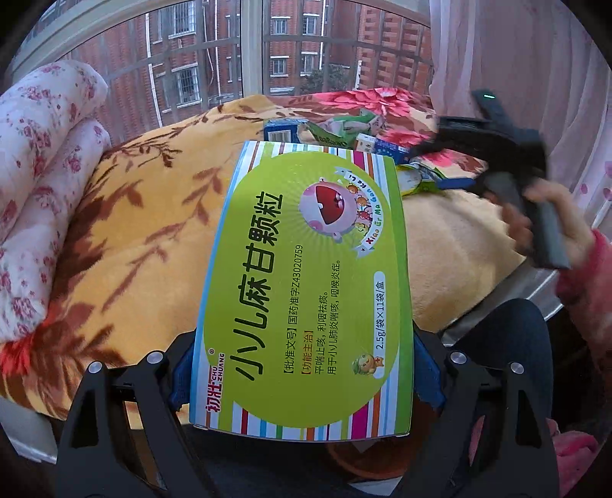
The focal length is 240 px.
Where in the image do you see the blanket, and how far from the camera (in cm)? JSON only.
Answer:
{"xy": [152, 214], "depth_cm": 27.6}

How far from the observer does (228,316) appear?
0.264ft

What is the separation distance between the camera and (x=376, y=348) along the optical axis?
0.081m

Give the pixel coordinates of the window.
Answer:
(244, 50)

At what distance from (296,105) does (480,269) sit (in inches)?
24.15

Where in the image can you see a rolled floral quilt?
(41, 184)

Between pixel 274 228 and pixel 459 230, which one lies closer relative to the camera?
pixel 274 228

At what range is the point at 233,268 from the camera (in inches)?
3.45

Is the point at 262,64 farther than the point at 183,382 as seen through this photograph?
Yes

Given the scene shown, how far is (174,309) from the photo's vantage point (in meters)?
0.174

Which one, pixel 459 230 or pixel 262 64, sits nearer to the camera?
pixel 459 230

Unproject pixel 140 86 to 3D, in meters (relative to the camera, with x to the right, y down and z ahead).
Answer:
(-0.529, -0.515, 0.464)

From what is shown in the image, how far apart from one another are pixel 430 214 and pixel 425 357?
25.3 centimetres

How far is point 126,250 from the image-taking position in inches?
8.83

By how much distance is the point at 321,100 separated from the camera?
0.627 metres

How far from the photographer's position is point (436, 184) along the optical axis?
0.991ft

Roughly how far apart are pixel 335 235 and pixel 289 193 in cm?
2.8

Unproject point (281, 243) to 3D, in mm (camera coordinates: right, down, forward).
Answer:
(-10, -2, 94)

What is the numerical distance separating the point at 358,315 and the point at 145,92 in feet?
2.789

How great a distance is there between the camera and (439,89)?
20.67 inches

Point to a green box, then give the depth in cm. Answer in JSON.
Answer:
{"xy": [306, 290], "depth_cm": 8.7}
